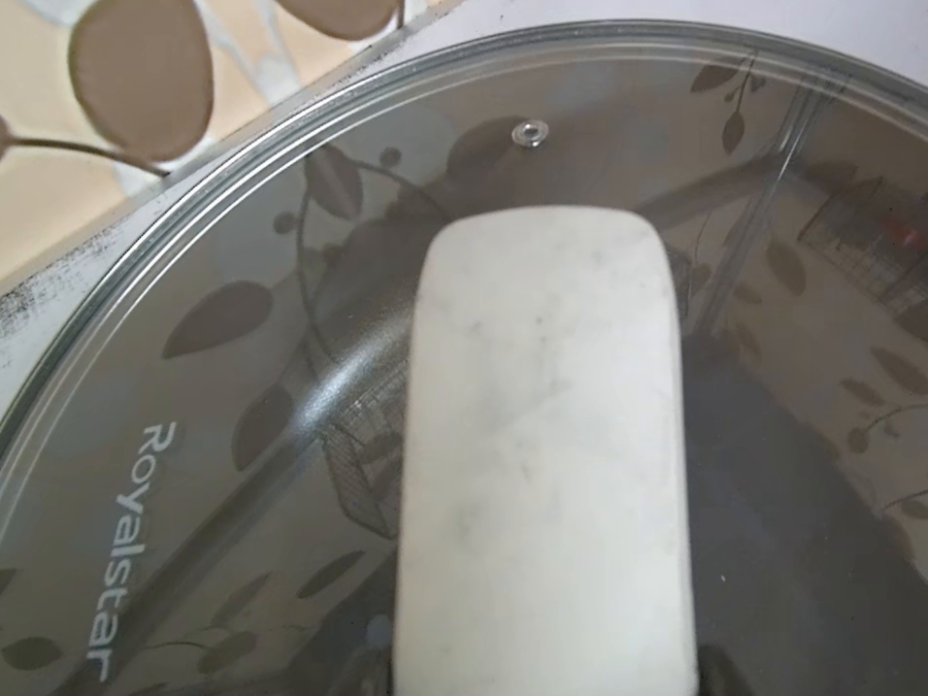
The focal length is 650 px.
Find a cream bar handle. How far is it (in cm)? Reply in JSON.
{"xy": [541, 487], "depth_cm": 9.1}
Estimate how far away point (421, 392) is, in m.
0.094
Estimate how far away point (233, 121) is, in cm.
37.4
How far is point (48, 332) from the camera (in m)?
0.309
